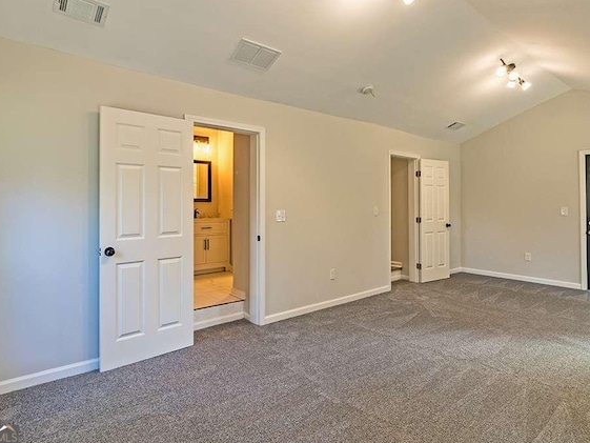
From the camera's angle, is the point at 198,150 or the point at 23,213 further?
the point at 198,150

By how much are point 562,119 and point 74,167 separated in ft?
21.4

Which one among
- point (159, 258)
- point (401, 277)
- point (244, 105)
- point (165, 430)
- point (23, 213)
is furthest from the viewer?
point (401, 277)

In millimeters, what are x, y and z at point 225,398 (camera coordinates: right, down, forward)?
(-464, 1179, 2302)

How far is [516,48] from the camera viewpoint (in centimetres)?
393

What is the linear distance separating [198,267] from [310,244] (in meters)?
2.36

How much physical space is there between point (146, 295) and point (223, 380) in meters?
0.97

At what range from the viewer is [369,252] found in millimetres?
4916

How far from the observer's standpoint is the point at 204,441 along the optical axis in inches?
73.9

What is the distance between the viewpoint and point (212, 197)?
6436 mm

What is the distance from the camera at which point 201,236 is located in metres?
5.76

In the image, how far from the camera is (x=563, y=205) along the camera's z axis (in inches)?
213

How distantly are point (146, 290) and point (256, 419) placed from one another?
144cm

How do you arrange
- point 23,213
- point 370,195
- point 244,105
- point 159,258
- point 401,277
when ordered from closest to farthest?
1. point 23,213
2. point 159,258
3. point 244,105
4. point 370,195
5. point 401,277

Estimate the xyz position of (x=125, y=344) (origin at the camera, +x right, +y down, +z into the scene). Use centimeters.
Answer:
(-137, 100, 278)

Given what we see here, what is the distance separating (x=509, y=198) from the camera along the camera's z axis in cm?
599

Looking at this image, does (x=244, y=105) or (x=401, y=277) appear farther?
(x=401, y=277)

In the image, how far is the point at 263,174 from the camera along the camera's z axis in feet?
12.2

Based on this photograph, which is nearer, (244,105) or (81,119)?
(81,119)

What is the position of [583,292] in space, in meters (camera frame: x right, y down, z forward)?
(4.18, 1.02, 5.11)

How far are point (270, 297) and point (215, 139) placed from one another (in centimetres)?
372

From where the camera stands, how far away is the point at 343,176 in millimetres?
4551

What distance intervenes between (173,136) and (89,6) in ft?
3.39
